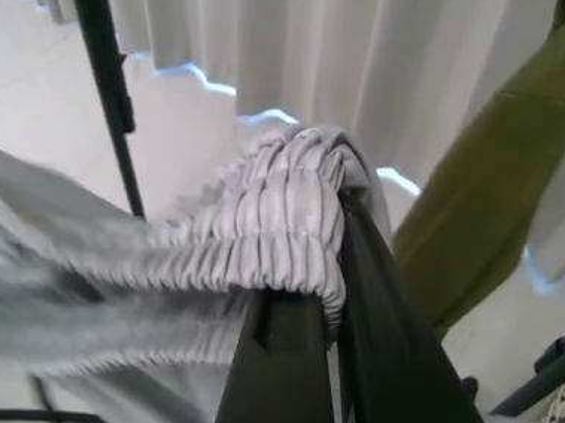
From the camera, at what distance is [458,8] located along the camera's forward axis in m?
1.01

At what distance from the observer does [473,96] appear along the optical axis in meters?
1.10

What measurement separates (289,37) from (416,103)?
412 mm

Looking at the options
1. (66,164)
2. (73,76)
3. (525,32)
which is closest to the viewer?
(525,32)

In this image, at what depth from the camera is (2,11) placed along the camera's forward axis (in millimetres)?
1911

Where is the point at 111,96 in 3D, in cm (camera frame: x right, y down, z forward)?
(-27.0, -18.2, 75.4)

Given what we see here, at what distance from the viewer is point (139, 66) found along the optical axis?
1.73m

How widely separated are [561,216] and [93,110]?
4.508 ft

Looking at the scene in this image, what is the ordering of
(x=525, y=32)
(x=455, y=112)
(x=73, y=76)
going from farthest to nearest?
(x=73, y=76), (x=455, y=112), (x=525, y=32)

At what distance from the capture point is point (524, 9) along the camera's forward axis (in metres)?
0.93

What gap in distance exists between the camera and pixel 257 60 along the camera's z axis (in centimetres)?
144.5

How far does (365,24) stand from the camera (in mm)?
1193

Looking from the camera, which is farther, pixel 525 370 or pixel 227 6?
pixel 227 6

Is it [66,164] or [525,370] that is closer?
[525,370]

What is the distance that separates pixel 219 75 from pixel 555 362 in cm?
137.5

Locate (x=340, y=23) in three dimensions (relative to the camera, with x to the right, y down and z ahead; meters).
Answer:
(0.148, -0.479, 1.224)

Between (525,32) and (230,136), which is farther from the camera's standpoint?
(230,136)

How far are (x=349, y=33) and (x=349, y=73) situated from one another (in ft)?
0.37

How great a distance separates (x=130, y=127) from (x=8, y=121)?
0.92m

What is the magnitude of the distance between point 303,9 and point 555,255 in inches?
35.07

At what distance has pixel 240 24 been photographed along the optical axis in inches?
53.50

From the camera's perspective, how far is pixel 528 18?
934mm

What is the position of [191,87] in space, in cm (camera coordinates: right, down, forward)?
(-31.7, -43.6, 168.1)
